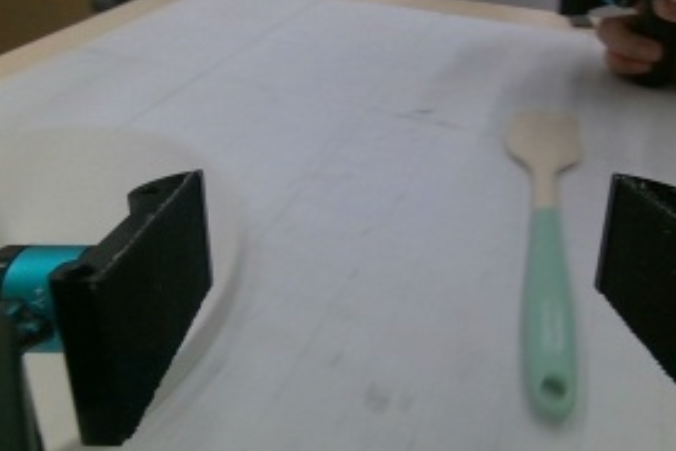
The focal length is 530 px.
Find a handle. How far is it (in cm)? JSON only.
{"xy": [549, 337], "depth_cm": 19.1}
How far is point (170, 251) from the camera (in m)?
0.087
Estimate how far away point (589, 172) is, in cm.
28.6
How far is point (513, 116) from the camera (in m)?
0.333
